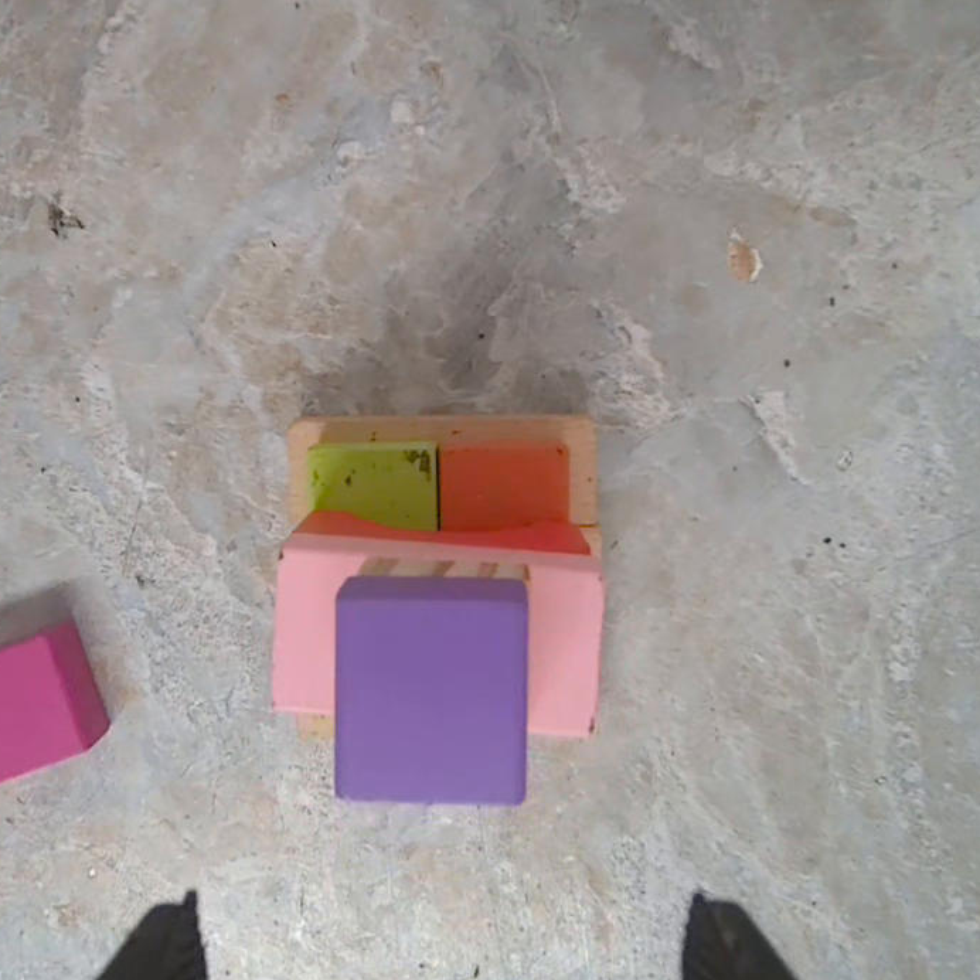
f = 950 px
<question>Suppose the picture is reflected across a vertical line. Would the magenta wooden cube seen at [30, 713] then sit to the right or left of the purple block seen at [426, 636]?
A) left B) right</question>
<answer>B) right</answer>
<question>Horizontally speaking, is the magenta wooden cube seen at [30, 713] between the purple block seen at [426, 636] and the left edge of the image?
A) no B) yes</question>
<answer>B) yes</answer>
